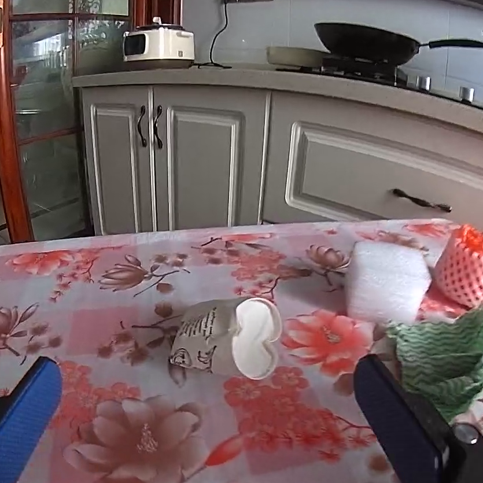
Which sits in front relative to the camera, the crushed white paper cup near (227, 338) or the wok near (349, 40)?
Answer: The crushed white paper cup.
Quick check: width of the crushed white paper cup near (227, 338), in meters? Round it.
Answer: 0.07 meters.
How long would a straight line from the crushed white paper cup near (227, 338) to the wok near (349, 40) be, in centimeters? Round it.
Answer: 88 centimeters.
